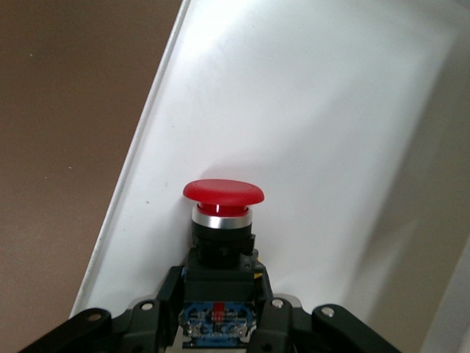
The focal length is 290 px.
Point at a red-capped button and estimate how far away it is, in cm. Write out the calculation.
Location: (222, 198)
Endpoints: (185, 196), (262, 199)
Span in the image = sqrt((262 - 185)^2 + (199 - 196)^2) = 77 px
Physical span ≈ 3.7 cm
Depth = focal length * physical span / span in the image = 290 * 3.7 / 77 = 13.9 cm
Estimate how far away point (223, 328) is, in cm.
13.2
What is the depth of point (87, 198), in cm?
28.4
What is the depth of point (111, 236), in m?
0.154
